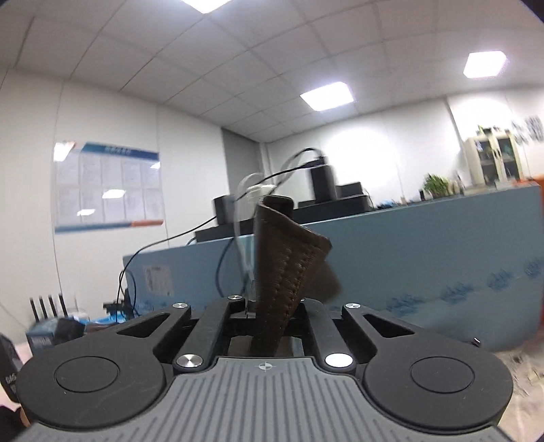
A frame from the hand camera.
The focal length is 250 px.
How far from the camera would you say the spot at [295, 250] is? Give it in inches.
Roughly 3.1 inches
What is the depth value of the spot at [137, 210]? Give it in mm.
Roughly 2207 millimeters
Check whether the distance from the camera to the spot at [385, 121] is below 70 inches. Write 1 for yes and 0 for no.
0
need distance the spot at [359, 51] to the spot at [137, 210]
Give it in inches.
Roughly 106.8 inches
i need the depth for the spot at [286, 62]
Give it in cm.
Roughly 216.5 centimeters
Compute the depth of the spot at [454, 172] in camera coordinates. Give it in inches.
Roughly 113.3 inches
